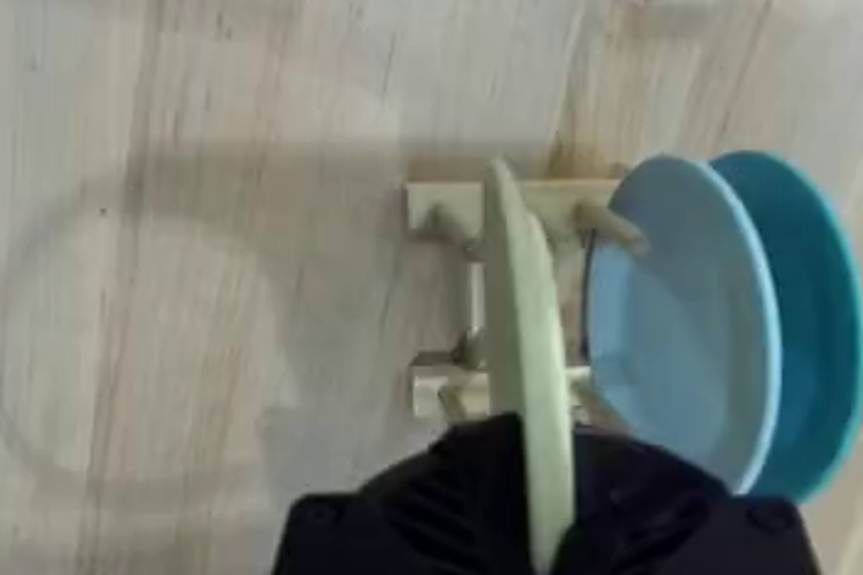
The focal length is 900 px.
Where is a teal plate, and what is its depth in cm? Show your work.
Pixel: (819, 323)
Edge pixels: (778, 158), (820, 487)
Apparent size = √((820 - 778)² + (487 - 158)²) = 332 px
Physical size ≈ 9.5 cm
Distance from the camera = focal length · physical size / apparent size = 900 · 9.5 / 332 = 25.8 cm
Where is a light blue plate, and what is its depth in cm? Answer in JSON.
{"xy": [687, 323], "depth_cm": 27.3}
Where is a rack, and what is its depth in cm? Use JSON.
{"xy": [443, 210], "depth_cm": 30.3}
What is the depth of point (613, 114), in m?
0.32
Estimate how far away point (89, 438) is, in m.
0.32
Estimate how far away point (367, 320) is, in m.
0.33
